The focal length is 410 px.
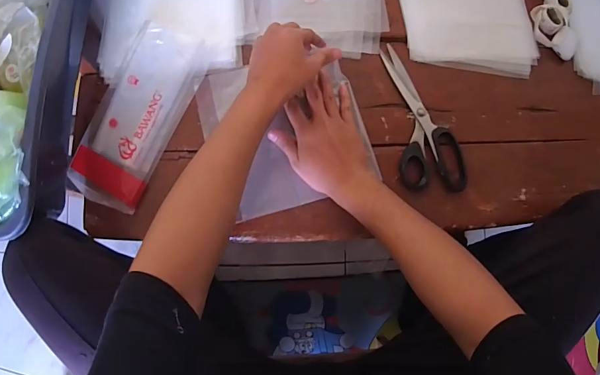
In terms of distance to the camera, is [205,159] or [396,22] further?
[396,22]

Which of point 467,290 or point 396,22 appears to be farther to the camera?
point 396,22

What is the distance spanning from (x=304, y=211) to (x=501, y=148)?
0.951 ft

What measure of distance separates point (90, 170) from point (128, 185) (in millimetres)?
69

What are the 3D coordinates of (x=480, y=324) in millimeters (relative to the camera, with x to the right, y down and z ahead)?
(166, 130, 336)

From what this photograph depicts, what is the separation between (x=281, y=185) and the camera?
1.744 feet

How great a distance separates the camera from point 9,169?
14.00 inches

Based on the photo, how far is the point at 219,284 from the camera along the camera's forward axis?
759 mm

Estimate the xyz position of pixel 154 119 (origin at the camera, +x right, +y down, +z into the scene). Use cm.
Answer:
(-19.3, -8.8, 50.9)

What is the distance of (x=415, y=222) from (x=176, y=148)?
31.4 centimetres

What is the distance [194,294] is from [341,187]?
8.26 inches

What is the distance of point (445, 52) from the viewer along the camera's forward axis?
1.731 ft

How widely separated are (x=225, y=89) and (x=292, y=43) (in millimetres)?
136

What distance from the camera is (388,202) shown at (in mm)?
440

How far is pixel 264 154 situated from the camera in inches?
21.77

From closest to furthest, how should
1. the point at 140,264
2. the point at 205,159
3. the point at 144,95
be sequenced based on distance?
the point at 140,264, the point at 205,159, the point at 144,95

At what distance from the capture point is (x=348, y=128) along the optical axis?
1.654 feet

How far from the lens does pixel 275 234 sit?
0.509 meters

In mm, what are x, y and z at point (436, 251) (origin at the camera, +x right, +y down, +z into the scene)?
(135, 65, 387)

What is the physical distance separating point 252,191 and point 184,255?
0.209 m

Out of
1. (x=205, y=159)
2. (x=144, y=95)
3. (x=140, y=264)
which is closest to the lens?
(x=140, y=264)

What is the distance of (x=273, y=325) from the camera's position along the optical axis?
2.524ft
